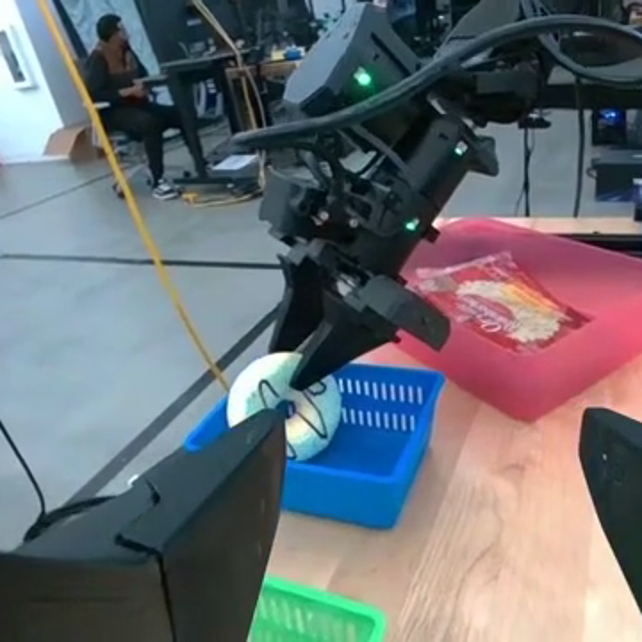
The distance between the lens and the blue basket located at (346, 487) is 0.34m.
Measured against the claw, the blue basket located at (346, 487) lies left.
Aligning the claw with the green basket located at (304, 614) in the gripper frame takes 0.05m left and 0.17m down.
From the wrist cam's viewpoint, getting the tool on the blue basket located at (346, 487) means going down.
